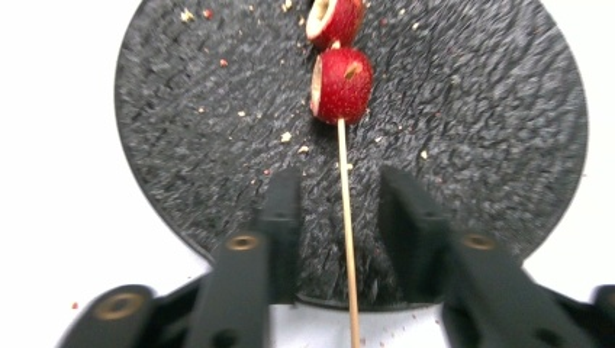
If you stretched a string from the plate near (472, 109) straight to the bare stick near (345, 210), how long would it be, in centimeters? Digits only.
8.8
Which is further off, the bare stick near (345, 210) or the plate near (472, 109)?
plate
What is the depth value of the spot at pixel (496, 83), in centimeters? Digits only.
15.2
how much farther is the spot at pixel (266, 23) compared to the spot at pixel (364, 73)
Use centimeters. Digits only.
5.7
